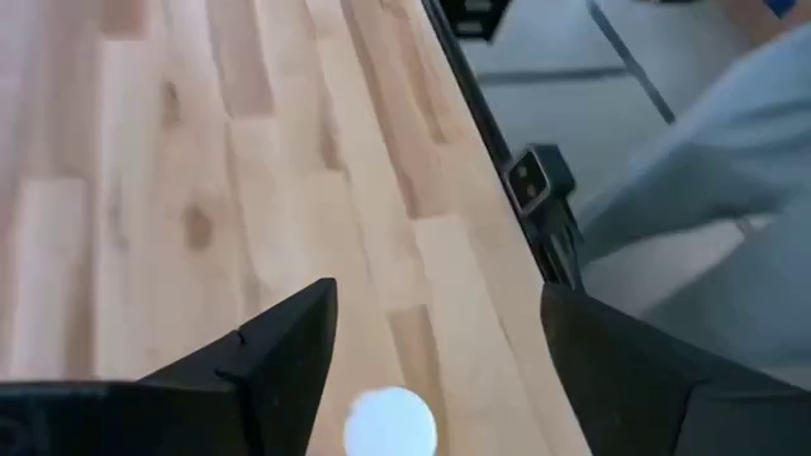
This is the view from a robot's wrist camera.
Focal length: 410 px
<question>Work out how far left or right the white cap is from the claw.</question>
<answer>Something like 2.0 centimetres to the left.</answer>
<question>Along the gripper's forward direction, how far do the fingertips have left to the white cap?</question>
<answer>Roughly 6.4 centimetres ahead of the tips.</answer>
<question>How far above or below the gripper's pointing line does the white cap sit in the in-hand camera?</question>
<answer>Jog 10.5 centimetres down.</answer>
